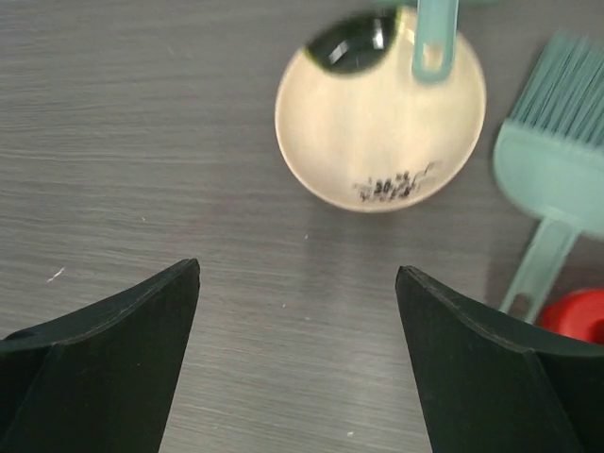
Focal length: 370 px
How far away from the viewer does the cream plate at 377,113 sit? No need to be exact.
Answer:
Approx. 0.28 metres.
Pixel 86,178 closer than 0.2 metres to the lens?
Answer:
Nope.
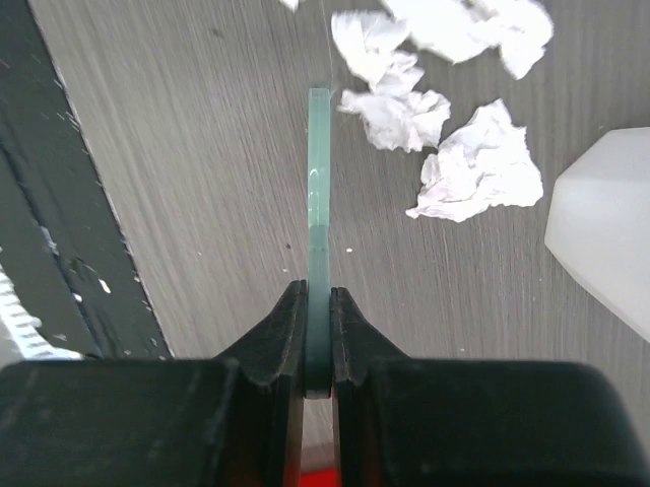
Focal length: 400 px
How far away from the viewer does the table at 183,152 sit? No need to be exact.
Answer:
Approx. 0.32 metres.
The brush at 319,152 closer than 0.07 metres to the lens?
Answer:
Nope.
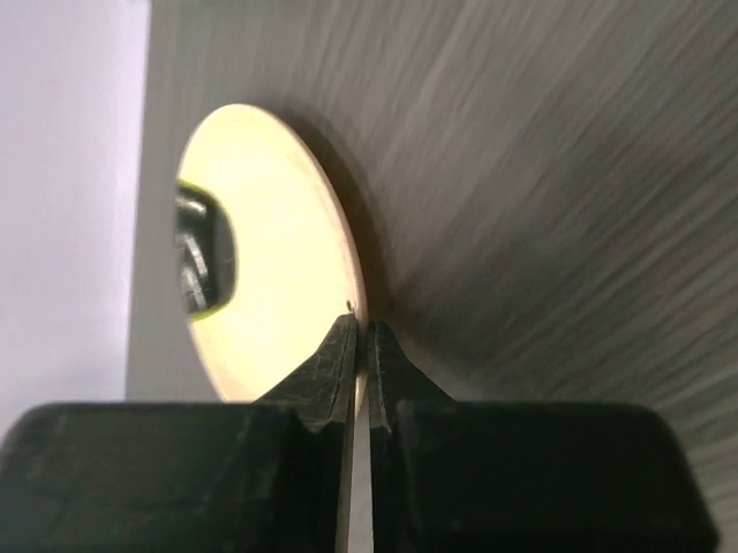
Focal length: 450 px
How far away from the viewer does pixel 712,154 sit? No need to be exact.
Answer:
Approx. 0.08 metres.
Pixel 533,123 closer than 0.05 metres to the lens?
Answer:
Nope.
